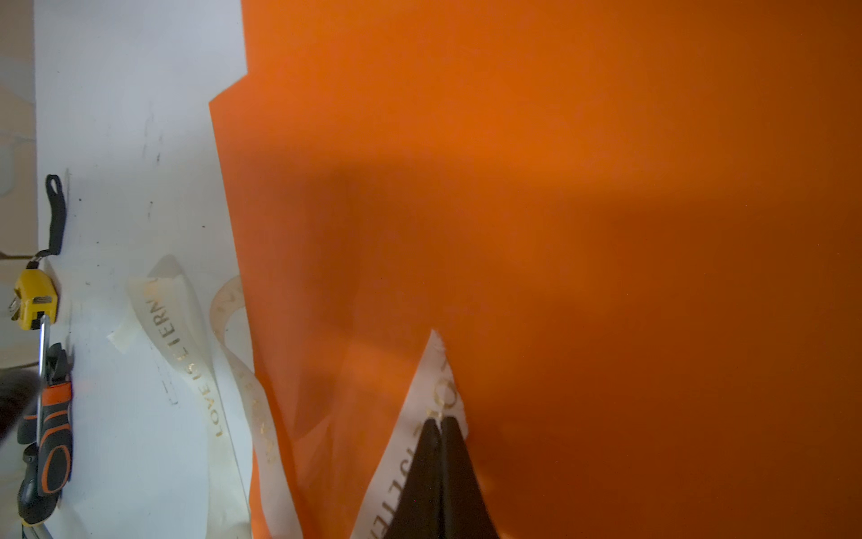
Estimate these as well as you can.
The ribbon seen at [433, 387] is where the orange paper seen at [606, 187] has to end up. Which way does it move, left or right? left
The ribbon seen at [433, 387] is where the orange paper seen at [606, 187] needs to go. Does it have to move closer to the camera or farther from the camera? farther
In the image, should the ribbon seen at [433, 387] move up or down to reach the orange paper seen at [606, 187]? up
